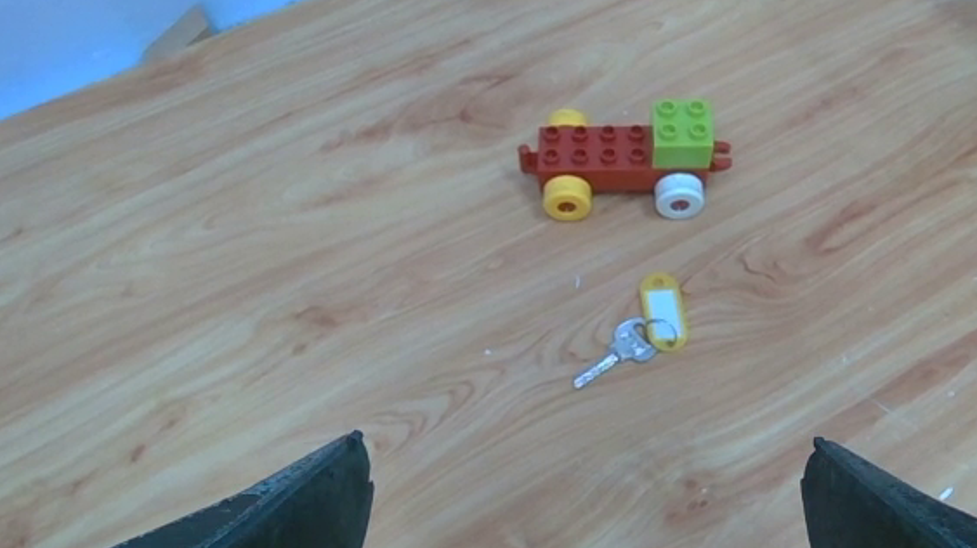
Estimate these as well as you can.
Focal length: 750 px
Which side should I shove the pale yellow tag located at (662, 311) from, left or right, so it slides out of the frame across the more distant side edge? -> Right.
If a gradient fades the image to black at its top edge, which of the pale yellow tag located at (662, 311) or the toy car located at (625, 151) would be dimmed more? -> The toy car.
